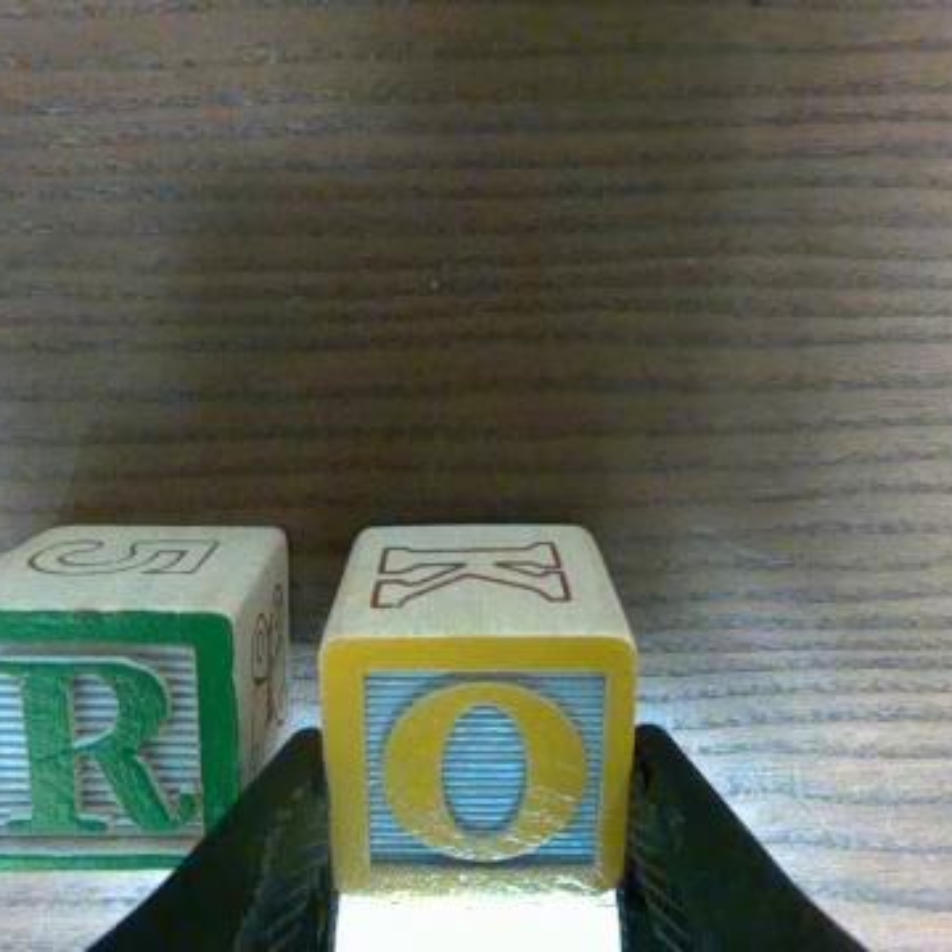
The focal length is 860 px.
- Looking at the picture, what's the actual width of the block located at (474,651)? Spell it out.
- One inch
- The block located at (474,651) is how far from the camera? Spell it out.
- Three inches
